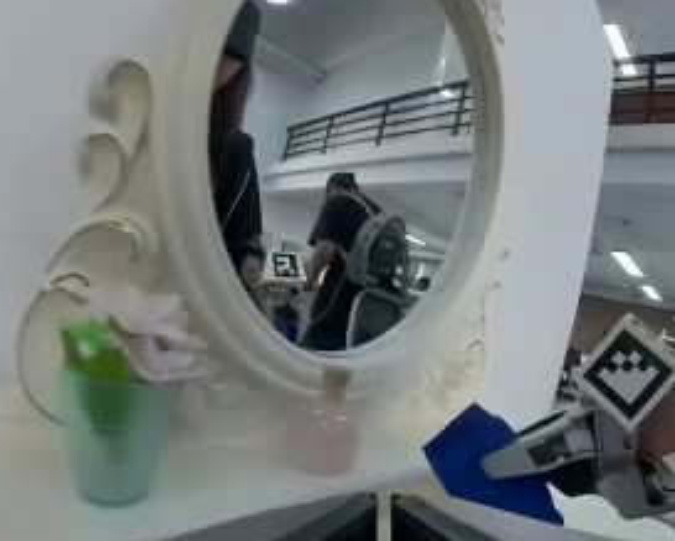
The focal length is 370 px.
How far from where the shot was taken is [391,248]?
1.711 feet

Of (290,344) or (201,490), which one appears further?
(290,344)

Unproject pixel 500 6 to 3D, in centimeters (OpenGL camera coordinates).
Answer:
(24.4, 43.6, -50.3)

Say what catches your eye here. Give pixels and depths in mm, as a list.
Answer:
- blue cloth (463, 450): 317 mm

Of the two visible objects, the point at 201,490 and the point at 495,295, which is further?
the point at 495,295

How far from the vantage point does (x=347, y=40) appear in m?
0.435

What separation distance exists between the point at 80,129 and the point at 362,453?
42.9cm

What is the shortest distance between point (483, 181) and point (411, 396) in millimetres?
380

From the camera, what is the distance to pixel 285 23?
381 mm

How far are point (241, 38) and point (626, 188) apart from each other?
331.3 cm

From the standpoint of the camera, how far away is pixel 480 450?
1.011ft

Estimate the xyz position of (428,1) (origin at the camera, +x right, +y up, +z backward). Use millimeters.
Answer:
(122, 408, -489)

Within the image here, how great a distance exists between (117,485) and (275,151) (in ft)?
1.115

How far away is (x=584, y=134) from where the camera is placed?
0.857 m

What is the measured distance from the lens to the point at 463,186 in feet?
1.989

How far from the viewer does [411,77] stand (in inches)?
19.85

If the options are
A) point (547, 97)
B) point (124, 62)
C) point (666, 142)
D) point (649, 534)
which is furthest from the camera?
point (666, 142)

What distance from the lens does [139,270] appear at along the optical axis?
30.6 cm
